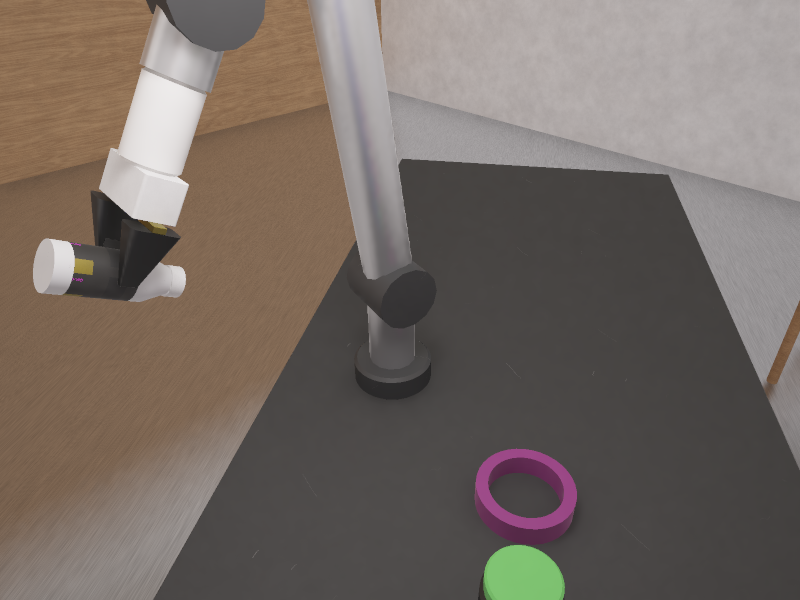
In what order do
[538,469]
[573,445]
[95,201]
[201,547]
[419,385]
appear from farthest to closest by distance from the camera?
[419,385] > [573,445] > [538,469] > [201,547] > [95,201]

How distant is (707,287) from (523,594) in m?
0.706

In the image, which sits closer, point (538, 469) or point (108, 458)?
point (538, 469)

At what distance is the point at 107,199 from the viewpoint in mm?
532

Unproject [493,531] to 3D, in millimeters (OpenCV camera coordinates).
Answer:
(92, 229, 595)

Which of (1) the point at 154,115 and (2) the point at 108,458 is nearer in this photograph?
(1) the point at 154,115

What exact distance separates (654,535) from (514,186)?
0.870 metres

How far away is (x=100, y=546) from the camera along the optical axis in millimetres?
1306

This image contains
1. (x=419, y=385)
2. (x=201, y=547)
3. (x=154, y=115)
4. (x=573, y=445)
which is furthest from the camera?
(x=419, y=385)

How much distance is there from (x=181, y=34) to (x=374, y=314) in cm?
36.2

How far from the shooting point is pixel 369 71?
54.3 cm

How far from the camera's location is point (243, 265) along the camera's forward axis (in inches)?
91.26

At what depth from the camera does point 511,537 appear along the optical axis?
583 mm

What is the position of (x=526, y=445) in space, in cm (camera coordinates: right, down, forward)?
(14.5, 16.6, 68.9)

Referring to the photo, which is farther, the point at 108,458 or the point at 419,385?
the point at 108,458

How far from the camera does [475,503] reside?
0.621m

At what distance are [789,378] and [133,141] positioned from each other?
6.106 ft

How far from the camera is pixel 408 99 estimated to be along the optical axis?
4.250 m

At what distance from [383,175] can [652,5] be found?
2.885m

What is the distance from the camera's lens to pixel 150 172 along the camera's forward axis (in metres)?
0.490

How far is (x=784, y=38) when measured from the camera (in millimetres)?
2544

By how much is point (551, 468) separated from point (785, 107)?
8.932ft

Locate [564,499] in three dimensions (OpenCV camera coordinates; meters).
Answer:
(0.163, 0.198, 0.597)
